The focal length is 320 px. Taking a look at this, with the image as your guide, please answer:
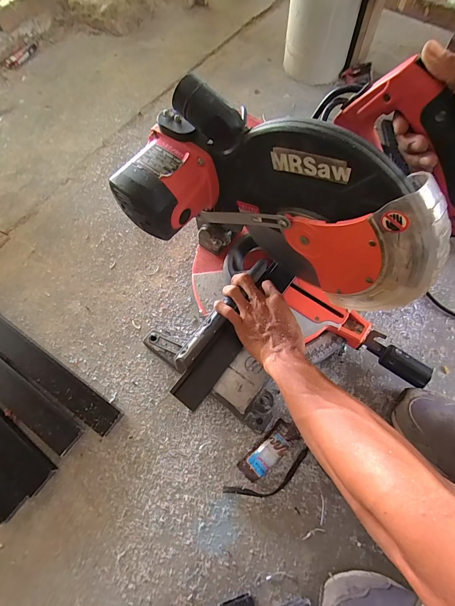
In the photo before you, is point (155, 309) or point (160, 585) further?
point (155, 309)

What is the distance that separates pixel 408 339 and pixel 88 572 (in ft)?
2.013

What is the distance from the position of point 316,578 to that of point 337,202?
0.499m

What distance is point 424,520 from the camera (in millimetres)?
180

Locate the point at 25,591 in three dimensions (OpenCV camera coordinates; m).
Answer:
(-0.270, 0.387, 0.449)

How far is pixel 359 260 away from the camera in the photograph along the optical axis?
1.122ft

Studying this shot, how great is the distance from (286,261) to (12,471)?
0.521 m

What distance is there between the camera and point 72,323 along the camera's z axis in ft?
1.976

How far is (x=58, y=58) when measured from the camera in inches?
35.92

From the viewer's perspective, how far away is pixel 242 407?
466 mm

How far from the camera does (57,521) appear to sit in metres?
0.481

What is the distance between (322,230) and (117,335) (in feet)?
1.359

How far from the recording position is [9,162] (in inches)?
29.84

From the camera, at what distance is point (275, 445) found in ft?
1.619

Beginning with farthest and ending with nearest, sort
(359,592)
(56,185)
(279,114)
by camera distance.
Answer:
1. (279,114)
2. (56,185)
3. (359,592)

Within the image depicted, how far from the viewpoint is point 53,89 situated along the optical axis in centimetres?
86.6

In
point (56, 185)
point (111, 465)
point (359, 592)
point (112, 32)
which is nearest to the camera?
point (359, 592)

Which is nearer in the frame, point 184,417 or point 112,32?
point 184,417

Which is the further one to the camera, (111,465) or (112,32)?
(112,32)

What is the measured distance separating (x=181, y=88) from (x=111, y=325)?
1.339 feet

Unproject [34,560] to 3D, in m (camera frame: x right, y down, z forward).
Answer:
(-0.266, 0.356, 0.462)

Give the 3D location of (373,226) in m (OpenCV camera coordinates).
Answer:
(0.142, -0.075, 0.296)

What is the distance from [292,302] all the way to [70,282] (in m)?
0.431
